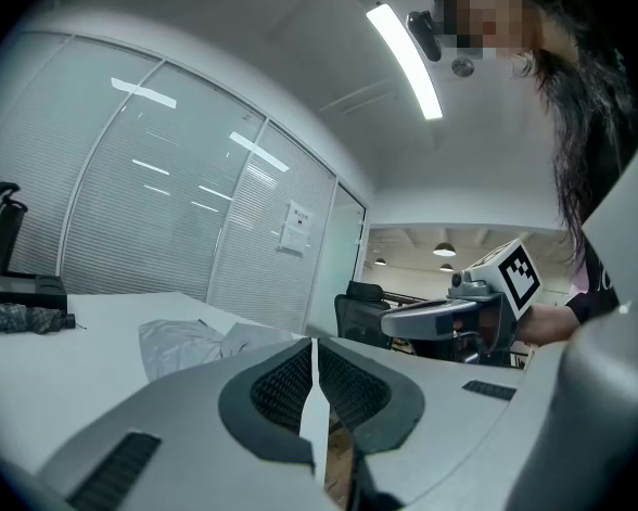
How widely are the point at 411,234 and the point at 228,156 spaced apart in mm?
4412

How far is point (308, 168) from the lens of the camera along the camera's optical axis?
1692 millimetres

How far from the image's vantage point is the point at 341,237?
229.0cm

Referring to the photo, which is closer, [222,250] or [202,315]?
[202,315]

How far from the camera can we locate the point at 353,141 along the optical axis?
7.568 feet

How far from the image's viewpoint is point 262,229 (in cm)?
136.3

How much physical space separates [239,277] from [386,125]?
119.11 inches

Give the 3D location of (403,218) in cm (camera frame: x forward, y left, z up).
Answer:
(244.0, -133.8, 59.0)

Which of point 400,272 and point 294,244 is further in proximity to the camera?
point 400,272

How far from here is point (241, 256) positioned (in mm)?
1245

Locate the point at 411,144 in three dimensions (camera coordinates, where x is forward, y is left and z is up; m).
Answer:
(2.409, -1.661, 1.971)

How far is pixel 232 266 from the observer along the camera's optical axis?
47.14 inches

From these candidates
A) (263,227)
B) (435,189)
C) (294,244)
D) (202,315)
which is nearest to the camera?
(202,315)

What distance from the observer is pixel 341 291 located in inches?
95.36

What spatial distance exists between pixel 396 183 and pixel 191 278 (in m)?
3.13

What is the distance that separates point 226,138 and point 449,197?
282.3 centimetres

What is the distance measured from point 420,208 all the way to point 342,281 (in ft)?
5.43

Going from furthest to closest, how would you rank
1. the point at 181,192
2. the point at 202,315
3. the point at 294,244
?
the point at 294,244 > the point at 181,192 > the point at 202,315

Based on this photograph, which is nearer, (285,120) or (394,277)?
(285,120)

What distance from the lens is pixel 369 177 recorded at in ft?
8.90

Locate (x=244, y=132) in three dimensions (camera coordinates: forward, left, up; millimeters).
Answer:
(1127, 615, 1044)

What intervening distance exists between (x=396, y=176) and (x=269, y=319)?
3.02m

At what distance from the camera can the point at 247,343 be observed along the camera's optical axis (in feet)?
1.72
